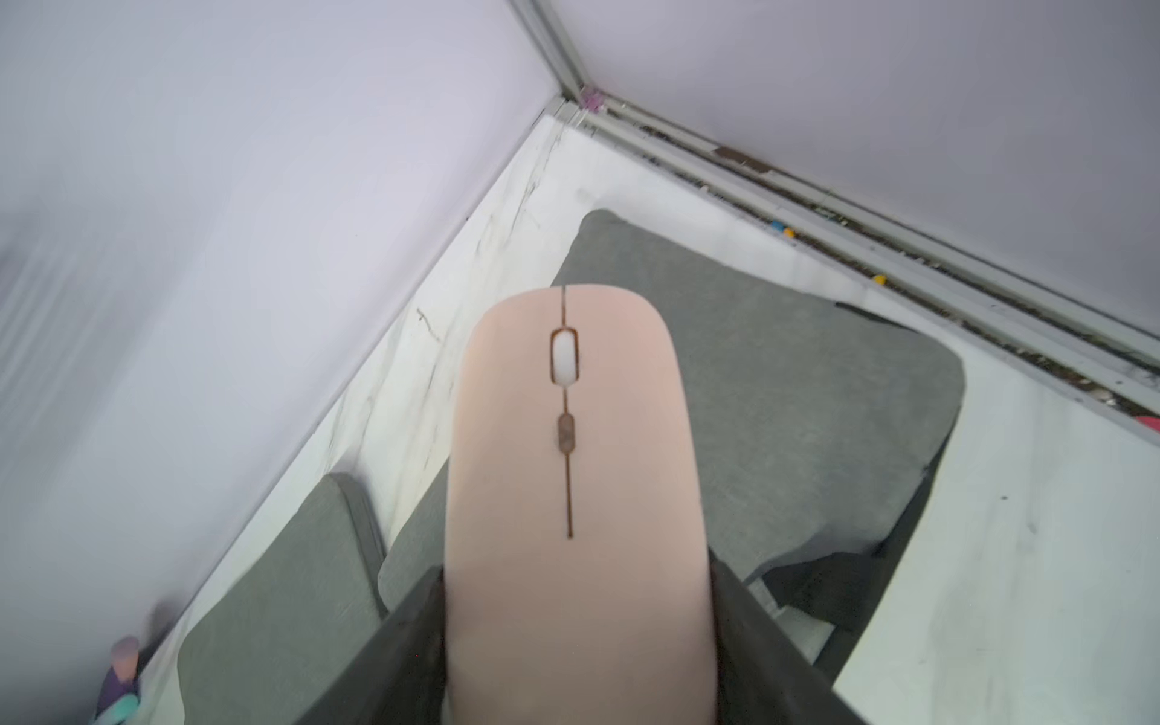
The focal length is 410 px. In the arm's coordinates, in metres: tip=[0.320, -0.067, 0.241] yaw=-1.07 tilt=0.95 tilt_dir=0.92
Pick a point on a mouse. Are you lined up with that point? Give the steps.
Mouse: pixel (574, 502)
Where the gripper would land if it went straight down: (575, 590)
Error right in the picture ≈ 0.009 m
Error up in the picture ≈ 0.017 m
Picture right, in the arm's axes = (cos(yaw), sin(yaw)) = (cos(-1.07), sin(-1.07)) = (0.480, -0.877)
Picture up, in the arm's axes = (-sin(yaw), cos(yaw)) = (0.877, 0.480)
Move = error right × picture right + error up × picture up = 0.009 × (0.480, -0.877) + 0.017 × (0.877, 0.480) = (0.019, 0.000) m
Target = tip + move = (0.320, -0.067) + (0.019, 0.000) = (0.339, -0.067) m
Length of the move = √(0.019² + 0.000²) = 0.019 m
Lined up (within 0.02 m)? 0.019 < 0.02, so yes
